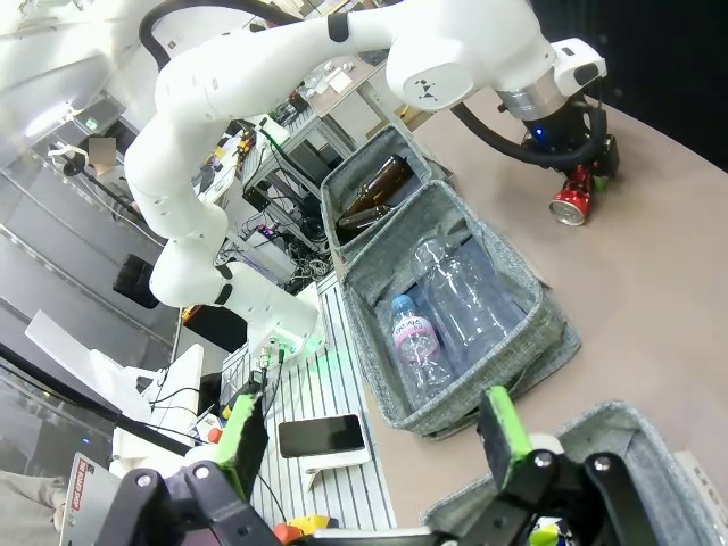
Prompt: Figure out whether point column 322, row 166 or point column 300, row 355 is nearer the camera.
Response: point column 300, row 355

Prompt: distance camera point column 256, row 216
Response: 243.8 centimetres

Prompt: How far does point column 414, row 403 lie from the point of view of this shot?
Response: 50.2 centimetres

Prompt: Guess how far point column 705, row 204 is from the lens.
Response: 37.4 centimetres

